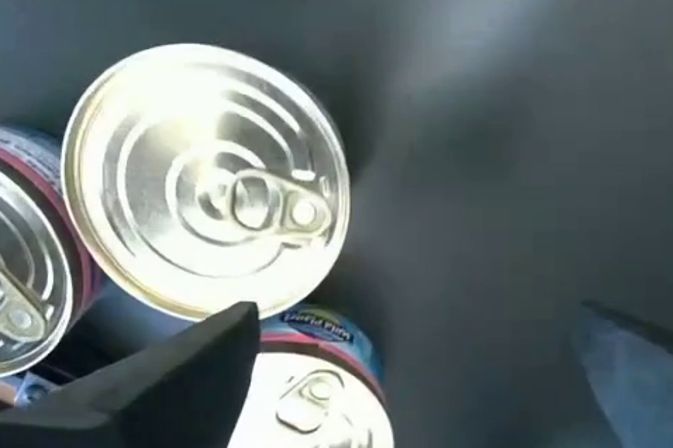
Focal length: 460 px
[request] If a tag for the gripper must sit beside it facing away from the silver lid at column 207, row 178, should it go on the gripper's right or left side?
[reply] right
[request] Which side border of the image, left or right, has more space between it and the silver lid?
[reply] right
